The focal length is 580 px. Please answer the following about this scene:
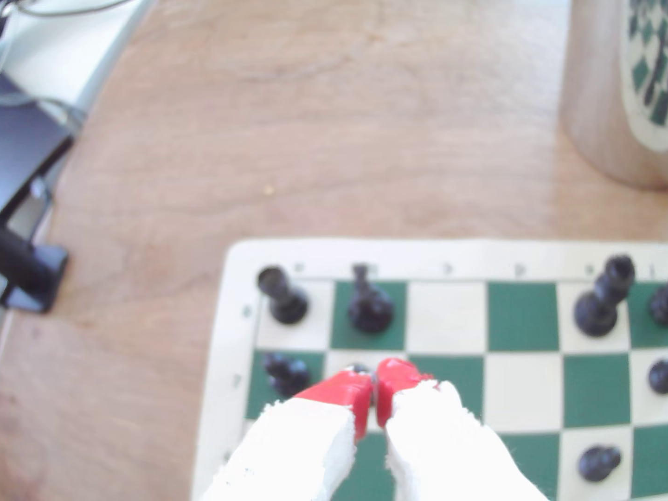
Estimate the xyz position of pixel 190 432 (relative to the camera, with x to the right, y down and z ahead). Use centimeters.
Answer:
(-7.2, 9.2, 26.9)

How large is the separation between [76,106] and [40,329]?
0.200 meters

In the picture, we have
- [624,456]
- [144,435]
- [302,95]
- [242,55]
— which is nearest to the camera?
[624,456]

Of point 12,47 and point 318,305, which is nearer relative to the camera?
point 318,305

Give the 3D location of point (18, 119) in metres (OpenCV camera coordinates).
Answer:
(-0.268, -0.114, 0.408)

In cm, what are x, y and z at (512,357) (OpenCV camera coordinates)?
(8.4, 5.0, 25.6)

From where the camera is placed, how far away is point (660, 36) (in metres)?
0.192

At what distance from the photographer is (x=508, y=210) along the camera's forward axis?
0.293 metres

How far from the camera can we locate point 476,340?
0.263 m

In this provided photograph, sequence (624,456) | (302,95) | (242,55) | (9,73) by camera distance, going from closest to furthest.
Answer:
(624,456), (302,95), (242,55), (9,73)

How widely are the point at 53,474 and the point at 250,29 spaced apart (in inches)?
13.41

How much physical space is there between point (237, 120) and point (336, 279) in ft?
0.443

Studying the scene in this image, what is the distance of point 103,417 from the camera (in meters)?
0.281

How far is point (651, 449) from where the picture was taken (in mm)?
218

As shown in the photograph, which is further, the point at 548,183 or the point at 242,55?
the point at 242,55

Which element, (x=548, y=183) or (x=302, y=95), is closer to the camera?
(x=548, y=183)

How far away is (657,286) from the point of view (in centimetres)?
25.4

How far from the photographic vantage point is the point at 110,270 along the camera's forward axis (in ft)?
1.062

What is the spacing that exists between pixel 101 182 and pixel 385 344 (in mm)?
222

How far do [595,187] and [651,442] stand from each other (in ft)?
0.477

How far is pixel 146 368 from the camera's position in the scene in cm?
28.9

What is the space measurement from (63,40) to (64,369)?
0.353m

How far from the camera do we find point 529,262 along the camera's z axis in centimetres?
27.6
